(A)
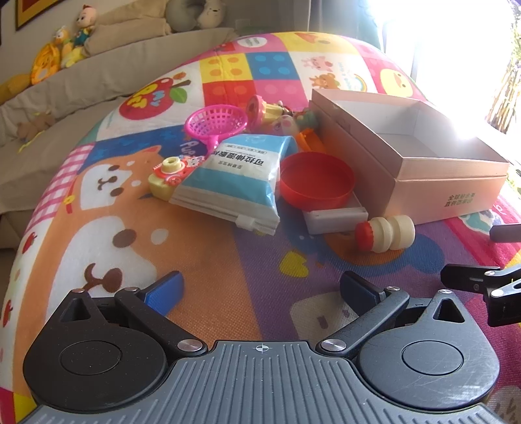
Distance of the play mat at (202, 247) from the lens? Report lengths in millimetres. 179 mm
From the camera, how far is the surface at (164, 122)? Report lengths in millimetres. 367 mm
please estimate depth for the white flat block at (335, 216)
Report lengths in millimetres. 177 mm
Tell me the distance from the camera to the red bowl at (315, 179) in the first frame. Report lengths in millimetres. 200 mm
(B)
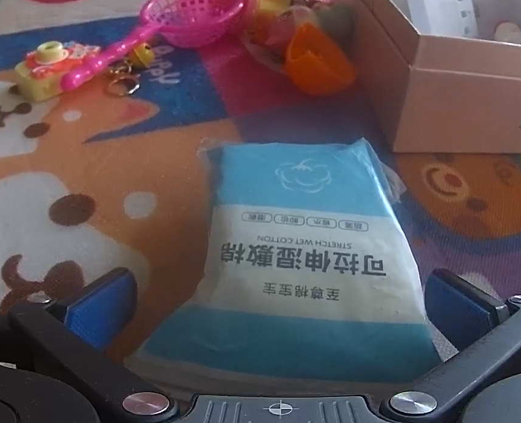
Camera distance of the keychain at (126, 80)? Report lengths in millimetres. 291 mm
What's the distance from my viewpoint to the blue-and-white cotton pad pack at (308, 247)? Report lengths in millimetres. 130 mm
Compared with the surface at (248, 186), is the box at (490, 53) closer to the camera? no
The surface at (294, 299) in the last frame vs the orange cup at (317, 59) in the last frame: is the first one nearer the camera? yes
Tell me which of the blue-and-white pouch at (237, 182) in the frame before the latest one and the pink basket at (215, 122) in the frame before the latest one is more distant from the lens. the pink basket
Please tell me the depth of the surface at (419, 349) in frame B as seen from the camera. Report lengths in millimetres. 111 mm
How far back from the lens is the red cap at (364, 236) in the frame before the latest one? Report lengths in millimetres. 160 mm
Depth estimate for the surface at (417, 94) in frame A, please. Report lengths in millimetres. 511 mm
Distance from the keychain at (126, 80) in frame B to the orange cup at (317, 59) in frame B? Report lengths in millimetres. 131 mm
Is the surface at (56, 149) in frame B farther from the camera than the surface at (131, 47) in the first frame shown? no
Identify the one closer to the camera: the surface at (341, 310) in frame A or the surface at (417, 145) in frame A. the surface at (341, 310) in frame A
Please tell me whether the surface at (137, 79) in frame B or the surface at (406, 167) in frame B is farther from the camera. the surface at (137, 79) in frame B
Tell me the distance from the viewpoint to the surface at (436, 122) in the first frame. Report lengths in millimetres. 258 mm
